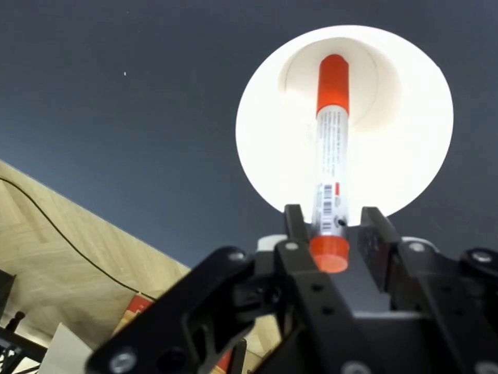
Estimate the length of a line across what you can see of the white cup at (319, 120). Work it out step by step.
True span ~ 8.9 cm
Opposite edges: (238, 110), (451, 137)
Span in the image = sqrt((451 - 238)**2 + (137 - 110)**2) = 215 px
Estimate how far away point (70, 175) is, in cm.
31.8
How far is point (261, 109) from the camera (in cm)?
17.0
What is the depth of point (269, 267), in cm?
12.2
